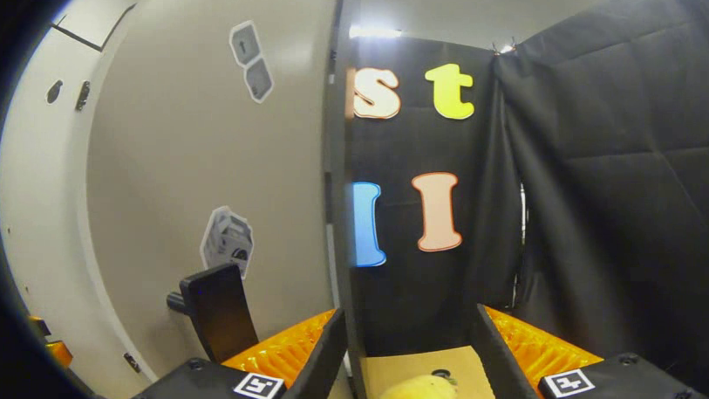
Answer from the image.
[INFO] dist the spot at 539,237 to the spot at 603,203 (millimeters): 321
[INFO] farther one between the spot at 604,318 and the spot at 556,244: spot at 556,244
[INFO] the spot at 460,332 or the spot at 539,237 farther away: spot at 460,332
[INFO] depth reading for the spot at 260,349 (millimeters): 101
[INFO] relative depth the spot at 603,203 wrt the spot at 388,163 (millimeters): -429
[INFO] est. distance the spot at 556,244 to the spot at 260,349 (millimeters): 893
